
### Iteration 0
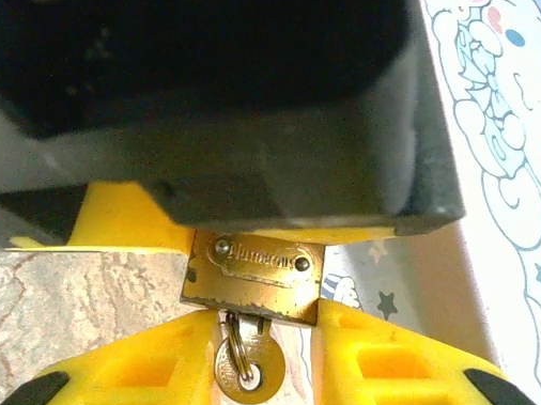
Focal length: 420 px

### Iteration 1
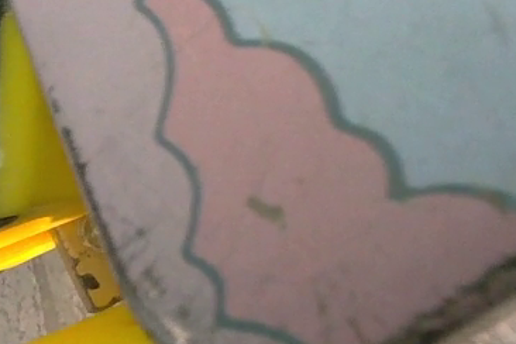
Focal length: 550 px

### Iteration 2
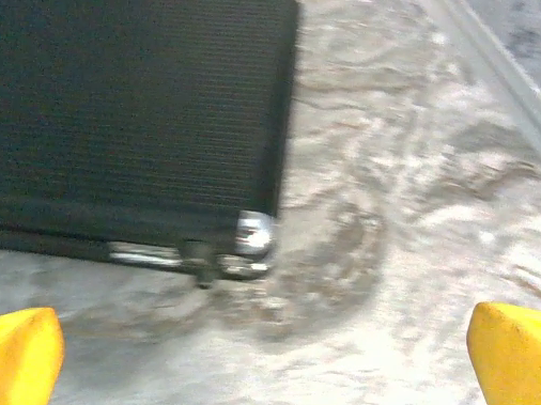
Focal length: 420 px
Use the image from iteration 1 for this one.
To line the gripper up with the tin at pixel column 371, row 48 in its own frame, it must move six centimetres up.
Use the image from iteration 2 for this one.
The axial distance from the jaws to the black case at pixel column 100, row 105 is sixteen centimetres.
